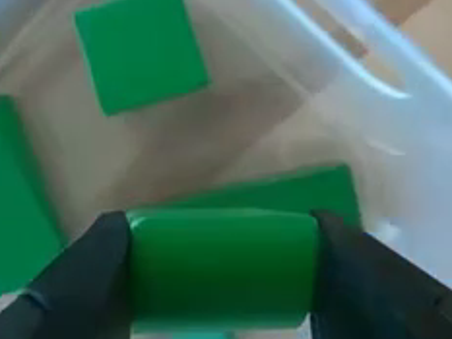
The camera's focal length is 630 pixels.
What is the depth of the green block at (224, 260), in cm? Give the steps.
Real size ≈ 1.8 cm
Edges: (223, 210), (226, 328)
Size in the image = √((226 − 223)² + (328 − 210)²) = 118 px
Depth = focal length × real size / size in the image = 630 × 1.8 / 118 = 9.6 cm
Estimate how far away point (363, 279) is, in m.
0.08
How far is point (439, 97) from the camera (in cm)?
19.7
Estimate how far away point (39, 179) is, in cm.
20.5
